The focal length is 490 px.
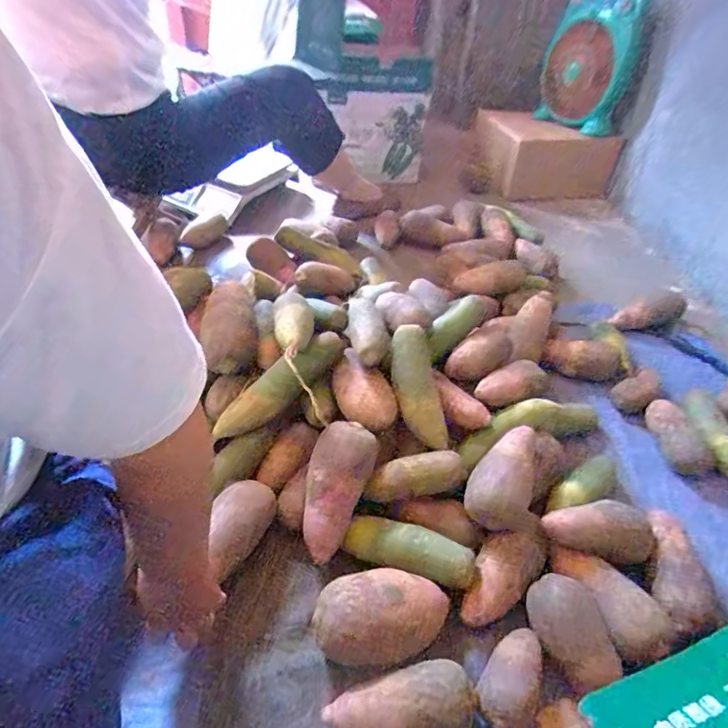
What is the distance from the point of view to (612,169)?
1.501 m

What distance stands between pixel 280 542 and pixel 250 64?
1000 millimetres

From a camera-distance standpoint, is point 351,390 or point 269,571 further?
point 351,390

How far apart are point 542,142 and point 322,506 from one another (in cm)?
130.9

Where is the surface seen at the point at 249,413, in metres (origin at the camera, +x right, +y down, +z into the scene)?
(-0.157, 0.068, 0.675)

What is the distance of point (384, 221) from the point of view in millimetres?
1244

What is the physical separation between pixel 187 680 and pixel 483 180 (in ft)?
4.837

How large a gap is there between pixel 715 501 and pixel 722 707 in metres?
0.343

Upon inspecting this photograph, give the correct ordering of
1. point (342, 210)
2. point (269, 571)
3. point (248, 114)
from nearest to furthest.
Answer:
1. point (269, 571)
2. point (248, 114)
3. point (342, 210)

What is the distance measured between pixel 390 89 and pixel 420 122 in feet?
0.432

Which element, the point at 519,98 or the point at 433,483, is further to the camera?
the point at 519,98

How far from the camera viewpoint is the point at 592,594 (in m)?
0.567

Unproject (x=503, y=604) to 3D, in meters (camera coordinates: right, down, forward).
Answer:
(0.166, 0.284, 0.582)

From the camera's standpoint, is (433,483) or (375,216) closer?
(433,483)

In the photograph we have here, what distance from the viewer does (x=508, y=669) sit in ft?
1.747

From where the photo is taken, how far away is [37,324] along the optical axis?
0.162 m

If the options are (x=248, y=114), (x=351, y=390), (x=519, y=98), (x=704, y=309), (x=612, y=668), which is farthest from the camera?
(x=519, y=98)

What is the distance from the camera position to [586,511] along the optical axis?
620 mm

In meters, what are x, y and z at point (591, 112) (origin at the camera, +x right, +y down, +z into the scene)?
(0.675, -0.745, 1.458)

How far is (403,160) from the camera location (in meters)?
1.465

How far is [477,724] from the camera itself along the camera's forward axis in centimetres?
50.8

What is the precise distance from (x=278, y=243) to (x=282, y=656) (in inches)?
31.19

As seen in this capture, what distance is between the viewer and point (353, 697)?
50.7 cm
